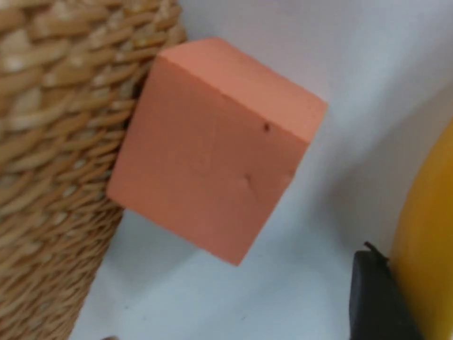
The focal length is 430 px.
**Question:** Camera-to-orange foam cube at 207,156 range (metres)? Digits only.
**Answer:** 0.082

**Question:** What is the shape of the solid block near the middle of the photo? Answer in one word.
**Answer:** Cube

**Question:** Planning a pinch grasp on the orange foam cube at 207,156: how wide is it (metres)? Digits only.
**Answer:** 0.032

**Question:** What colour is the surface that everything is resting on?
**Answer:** white or pale grey

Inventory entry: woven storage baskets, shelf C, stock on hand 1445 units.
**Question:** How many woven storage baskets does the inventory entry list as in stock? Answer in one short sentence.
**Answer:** The entry lists 1445 units in stock.

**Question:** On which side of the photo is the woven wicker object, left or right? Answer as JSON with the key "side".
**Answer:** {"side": "left"}

